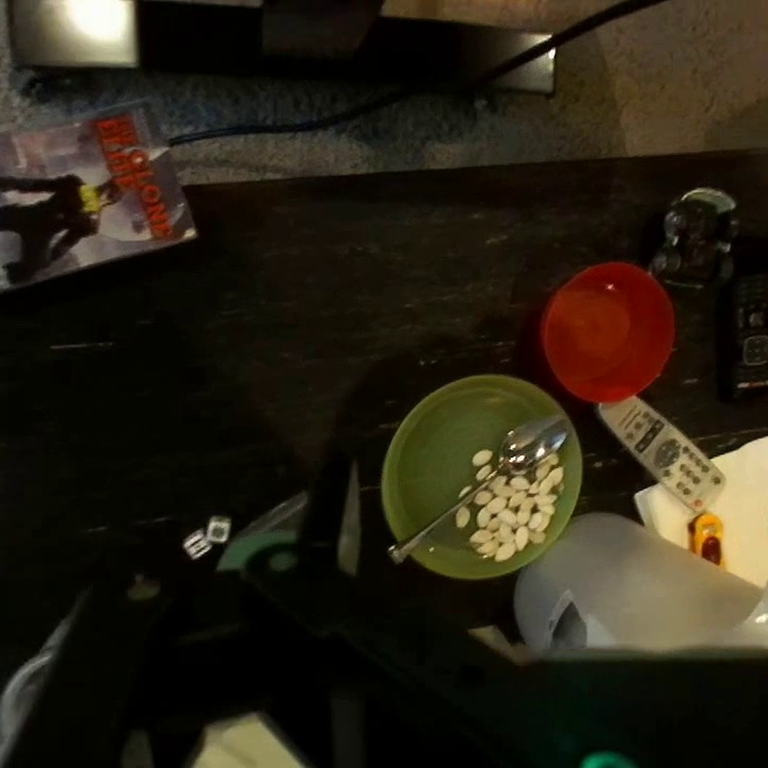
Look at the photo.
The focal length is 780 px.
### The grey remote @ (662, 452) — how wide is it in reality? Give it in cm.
Somewhere near 4.7 centimetres.

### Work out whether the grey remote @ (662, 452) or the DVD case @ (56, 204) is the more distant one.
The grey remote is farther.

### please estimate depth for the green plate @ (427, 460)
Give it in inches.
Looks like 26.8 inches.

